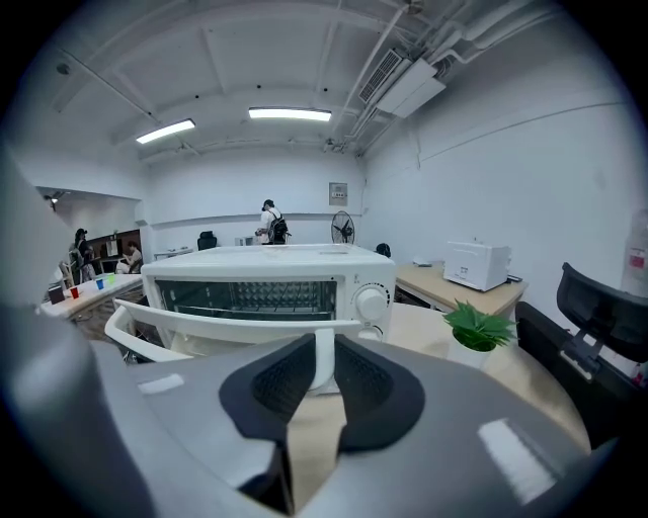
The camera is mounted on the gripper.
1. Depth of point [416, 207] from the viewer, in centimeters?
216
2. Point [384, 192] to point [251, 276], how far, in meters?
3.44
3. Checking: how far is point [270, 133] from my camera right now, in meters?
2.72
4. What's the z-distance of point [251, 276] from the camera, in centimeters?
19
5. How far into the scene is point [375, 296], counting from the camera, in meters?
0.19
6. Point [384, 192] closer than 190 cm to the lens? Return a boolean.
false
